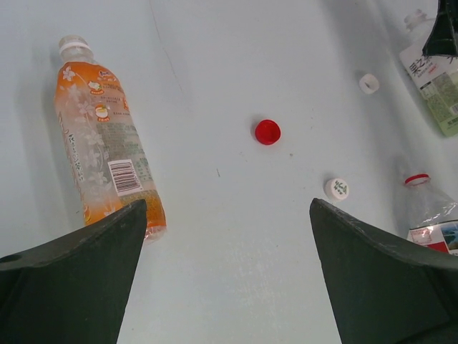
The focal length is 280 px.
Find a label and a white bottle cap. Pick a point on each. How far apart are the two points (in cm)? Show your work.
Label: at (439, 236), depth ≈ 35.9 cm
White bottle cap: at (336, 189), depth ≈ 37.4 cm
Difference in the image plane ≈ 14.3 cm
Depth difference = 37.4 - 35.9 = 1.5 cm
Straight-line distance = sqrt(difference in the image plane^2 + depth difference^2) = sqrt(14.3^2 + 1.5^2) = 14.4 cm
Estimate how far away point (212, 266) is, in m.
0.297
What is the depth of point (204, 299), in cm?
28.6
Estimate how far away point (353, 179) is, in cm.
39.0
